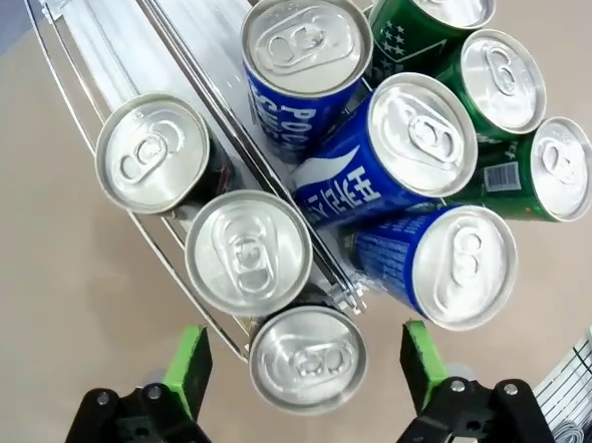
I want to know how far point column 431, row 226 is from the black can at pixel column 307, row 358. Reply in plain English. 7.6 centimeters
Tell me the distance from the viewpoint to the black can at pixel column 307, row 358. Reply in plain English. I'd say 14.8 centimeters.
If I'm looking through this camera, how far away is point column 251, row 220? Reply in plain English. The camera is 14.6 centimeters from point column 251, row 220.
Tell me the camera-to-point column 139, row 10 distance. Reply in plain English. Point column 139, row 10 sits about 25.2 centimeters away.
